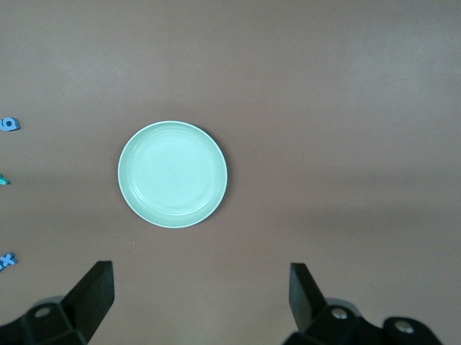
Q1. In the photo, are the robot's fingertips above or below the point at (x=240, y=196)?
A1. below

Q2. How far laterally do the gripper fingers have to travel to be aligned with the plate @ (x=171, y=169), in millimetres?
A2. left by 84 millimetres

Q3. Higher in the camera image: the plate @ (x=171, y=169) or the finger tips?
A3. the plate @ (x=171, y=169)

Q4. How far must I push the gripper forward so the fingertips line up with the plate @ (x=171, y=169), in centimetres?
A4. 39.9 centimetres

